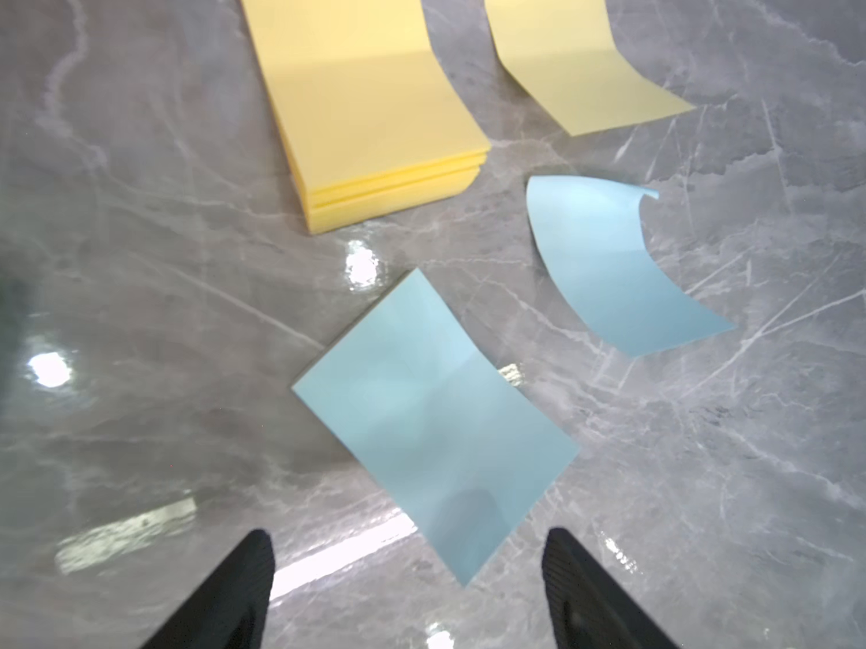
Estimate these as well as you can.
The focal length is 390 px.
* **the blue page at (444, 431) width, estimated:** 51 mm
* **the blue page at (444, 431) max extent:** 74 mm
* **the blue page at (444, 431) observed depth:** 126 mm
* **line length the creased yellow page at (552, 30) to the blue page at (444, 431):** 138 mm
